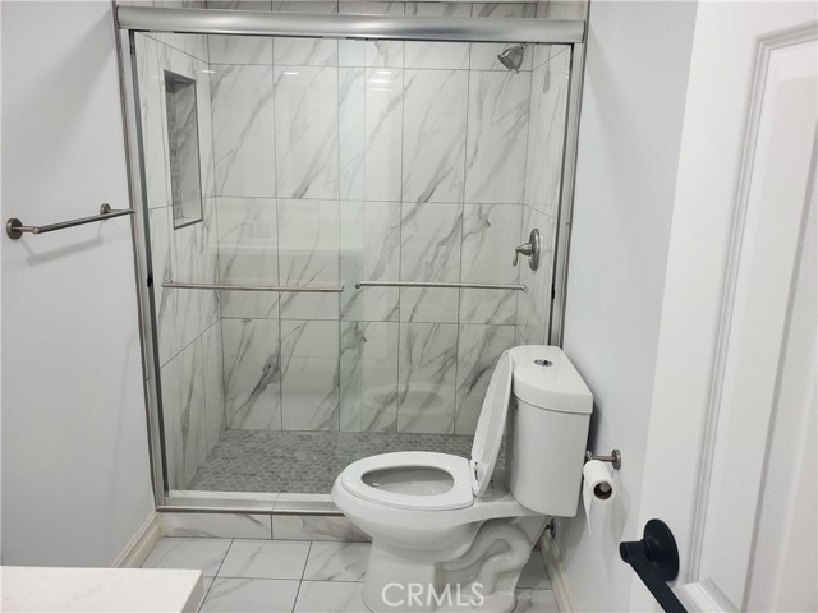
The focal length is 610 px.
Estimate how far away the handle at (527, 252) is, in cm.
266.8
